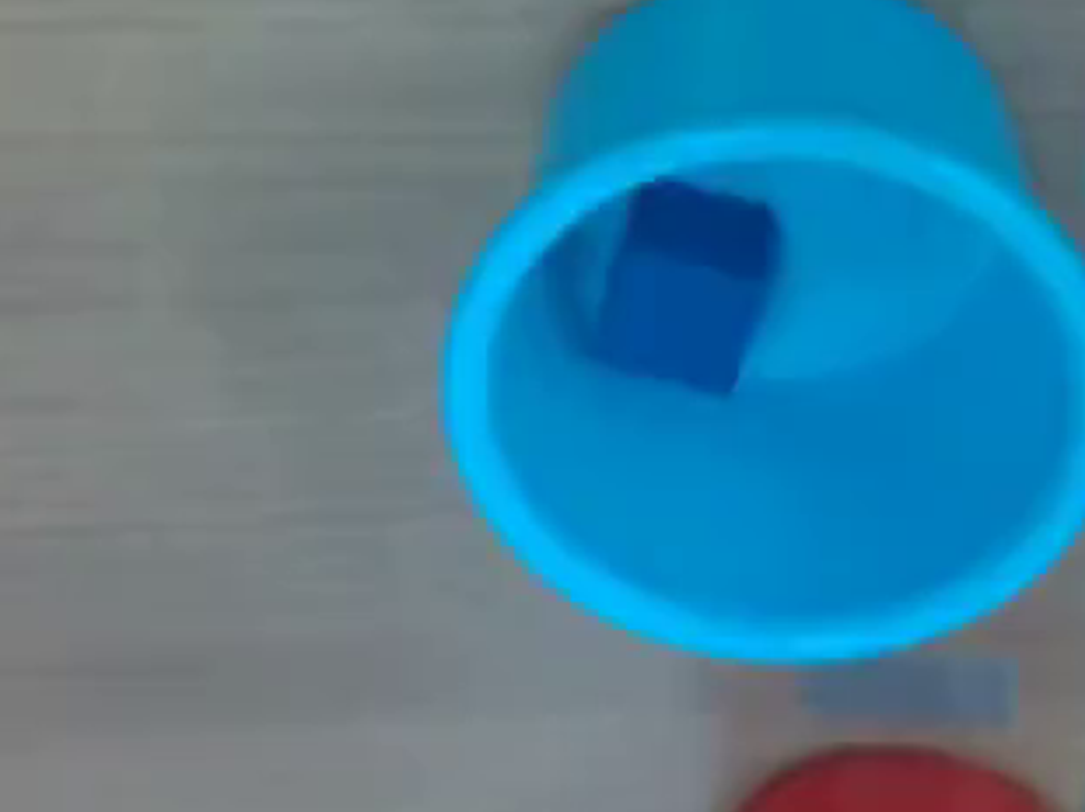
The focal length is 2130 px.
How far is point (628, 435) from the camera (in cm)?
37.1
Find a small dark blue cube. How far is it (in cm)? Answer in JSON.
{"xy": [694, 260], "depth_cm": 35.3}
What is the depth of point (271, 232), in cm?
39.5
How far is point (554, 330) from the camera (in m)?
0.366
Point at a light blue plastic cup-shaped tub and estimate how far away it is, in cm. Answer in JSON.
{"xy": [911, 449], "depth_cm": 36.5}
